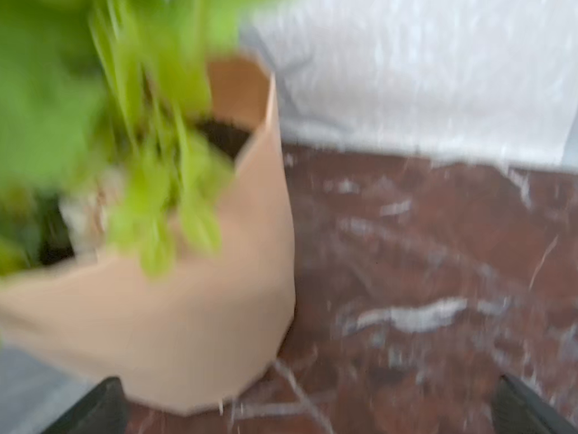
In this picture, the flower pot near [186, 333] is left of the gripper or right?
left

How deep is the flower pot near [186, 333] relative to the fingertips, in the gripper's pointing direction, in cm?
about 7.5 cm

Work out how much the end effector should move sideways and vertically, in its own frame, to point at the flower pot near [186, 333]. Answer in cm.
6.2 cm left and 6.3 cm down

